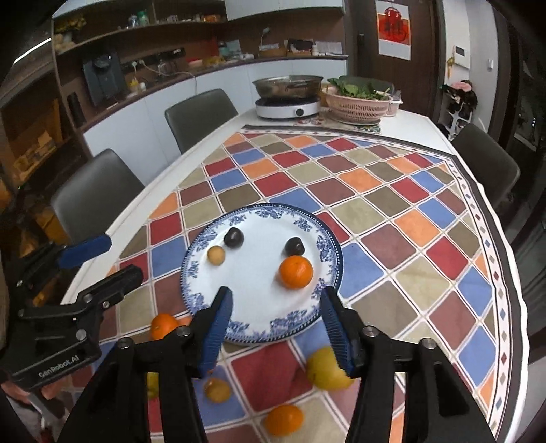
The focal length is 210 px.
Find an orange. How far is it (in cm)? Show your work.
Position in the image: (294, 270)
Endpoints: (279, 272), (313, 272)
Size in pixels = 313 - 279 = 34 px
Physical size ~ 3.8 cm
Depth = focal length * physical size / size in pixels = 210 * 3.8 / 34 = 23.5 cm
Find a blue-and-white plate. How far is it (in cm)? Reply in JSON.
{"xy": [268, 311], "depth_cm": 23.2}
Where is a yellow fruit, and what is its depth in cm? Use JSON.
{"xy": [325, 374], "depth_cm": 14.7}
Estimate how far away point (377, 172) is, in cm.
40.0
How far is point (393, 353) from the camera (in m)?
0.06
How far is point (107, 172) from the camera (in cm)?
60.9
